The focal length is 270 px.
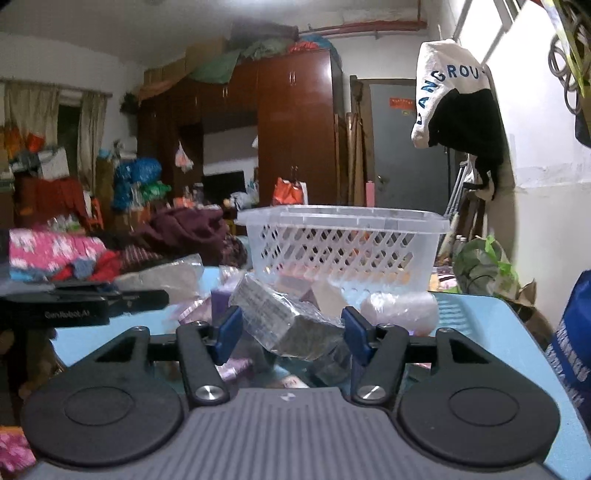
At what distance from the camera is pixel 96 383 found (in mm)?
49

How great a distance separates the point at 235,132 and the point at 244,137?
0.165m

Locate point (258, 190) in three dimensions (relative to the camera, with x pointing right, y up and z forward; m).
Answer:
(-0.358, 0.584, 2.769)

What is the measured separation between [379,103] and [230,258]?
224.8 cm

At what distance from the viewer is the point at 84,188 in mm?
2899

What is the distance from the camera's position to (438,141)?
1089mm

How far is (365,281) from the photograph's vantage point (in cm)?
32.4

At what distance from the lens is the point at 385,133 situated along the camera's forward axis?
8.029ft

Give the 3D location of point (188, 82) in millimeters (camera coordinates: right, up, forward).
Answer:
(-1274, 2005, 2739)

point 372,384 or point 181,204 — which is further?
point 181,204

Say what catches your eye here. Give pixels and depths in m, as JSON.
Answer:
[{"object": "maroon cloth", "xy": [188, 229], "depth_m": 1.090}]

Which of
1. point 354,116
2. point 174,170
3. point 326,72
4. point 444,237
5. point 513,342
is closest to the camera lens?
point 513,342

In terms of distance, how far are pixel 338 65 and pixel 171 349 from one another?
3.160 meters

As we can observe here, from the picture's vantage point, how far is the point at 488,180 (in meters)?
1.070

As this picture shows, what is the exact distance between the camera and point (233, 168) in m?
3.279

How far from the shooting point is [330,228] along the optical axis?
317 millimetres

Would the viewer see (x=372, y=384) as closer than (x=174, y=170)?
Yes

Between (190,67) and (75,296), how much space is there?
3.608 metres
